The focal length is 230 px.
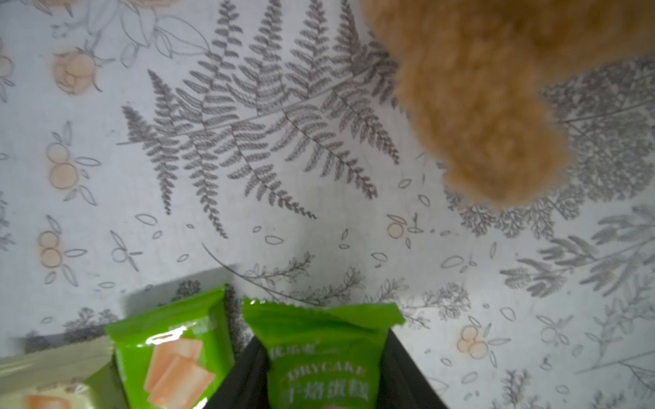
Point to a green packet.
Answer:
(318, 318)

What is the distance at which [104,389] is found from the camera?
10.2 cm

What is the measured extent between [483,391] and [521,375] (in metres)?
0.02

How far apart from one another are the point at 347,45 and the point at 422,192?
74 mm

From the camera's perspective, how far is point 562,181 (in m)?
0.11

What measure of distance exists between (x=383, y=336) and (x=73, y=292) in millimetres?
143

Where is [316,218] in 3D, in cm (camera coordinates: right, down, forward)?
(-0.4, 0.7, 11.1)

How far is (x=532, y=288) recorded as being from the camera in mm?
117

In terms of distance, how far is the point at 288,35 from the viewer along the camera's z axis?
107 mm

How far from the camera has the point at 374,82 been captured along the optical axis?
0.11 m

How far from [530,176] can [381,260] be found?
7.3 cm

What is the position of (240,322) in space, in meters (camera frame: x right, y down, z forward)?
(-0.041, 0.054, 0.112)

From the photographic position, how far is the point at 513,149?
0.05 m

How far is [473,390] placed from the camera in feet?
0.39

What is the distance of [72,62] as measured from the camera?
0.10 m
